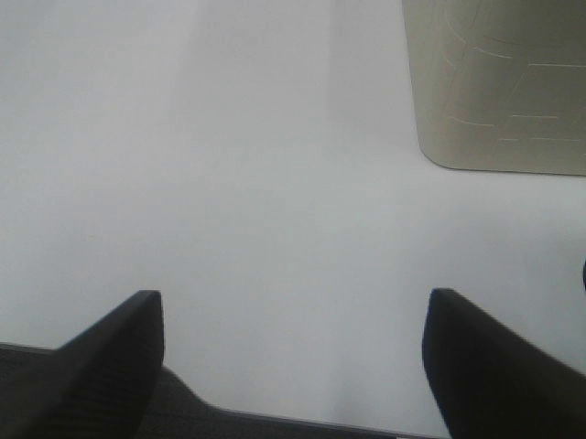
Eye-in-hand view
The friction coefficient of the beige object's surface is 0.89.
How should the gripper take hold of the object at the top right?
Move towards it first to bring more of it into view, then grip it gently by its sides.

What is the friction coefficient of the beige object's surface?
The friction coefficient of the beige object's surface is 0.89.

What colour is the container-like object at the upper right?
Greyish beige

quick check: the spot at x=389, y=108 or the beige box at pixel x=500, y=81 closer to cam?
The beige box at pixel x=500, y=81

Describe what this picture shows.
A mostly empty, pale, smooth surface with part of a beige, rounded-corner object at the upper right and dark gripper fingers at the bottom.

